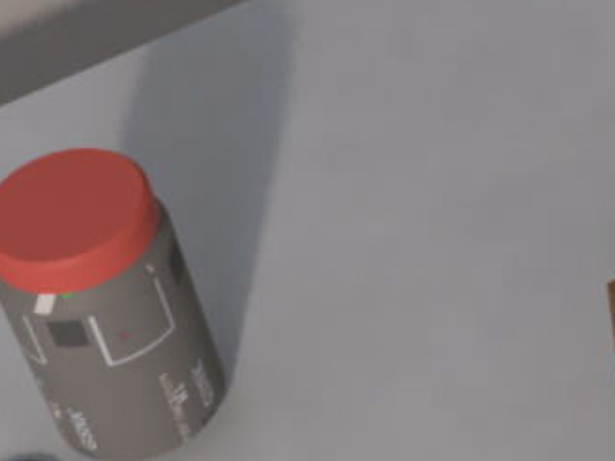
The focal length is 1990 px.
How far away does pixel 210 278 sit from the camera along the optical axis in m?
0.789

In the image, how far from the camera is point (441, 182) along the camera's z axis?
2.630 feet

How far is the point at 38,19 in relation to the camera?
1.157 metres

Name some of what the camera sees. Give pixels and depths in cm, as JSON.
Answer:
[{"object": "jar", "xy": [102, 304], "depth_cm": 66.7}]

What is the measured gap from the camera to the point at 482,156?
31.81 inches

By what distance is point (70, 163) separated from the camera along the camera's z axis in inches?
27.18

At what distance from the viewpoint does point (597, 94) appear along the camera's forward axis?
82.1cm

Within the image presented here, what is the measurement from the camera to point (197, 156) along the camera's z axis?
2.767 feet
